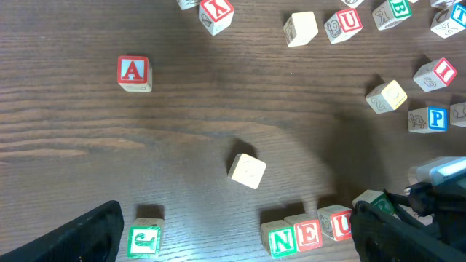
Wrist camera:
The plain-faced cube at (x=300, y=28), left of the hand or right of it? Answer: Right, that's it.
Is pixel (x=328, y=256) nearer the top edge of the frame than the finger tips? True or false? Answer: False.
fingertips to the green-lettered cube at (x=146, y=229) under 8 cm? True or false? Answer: False
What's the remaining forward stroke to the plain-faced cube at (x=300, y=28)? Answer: 24 cm in the pointing direction.
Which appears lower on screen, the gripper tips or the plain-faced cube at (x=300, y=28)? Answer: The gripper tips are lower in the 2D image.
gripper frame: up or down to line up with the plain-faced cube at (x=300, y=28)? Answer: Move up.
